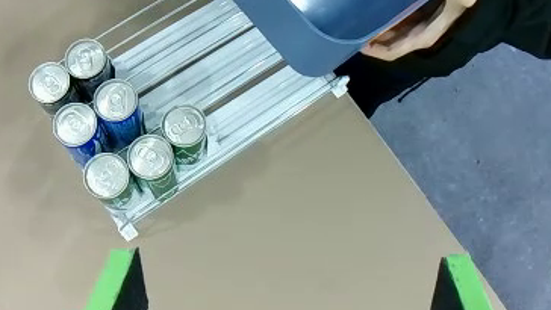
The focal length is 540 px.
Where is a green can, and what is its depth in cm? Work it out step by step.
Position in the image: (183, 123)
Edges: (165, 136), (206, 136)
Span in pixels = 206 - 165 = 41 px
Actual span ≈ 4.6 cm
Distance from the camera = focal length * actual span / span in pixels = 540 * 4.6 / 41 = 60.6 cm
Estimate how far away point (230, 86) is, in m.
0.78
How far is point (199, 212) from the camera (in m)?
0.72
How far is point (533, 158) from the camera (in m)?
1.84
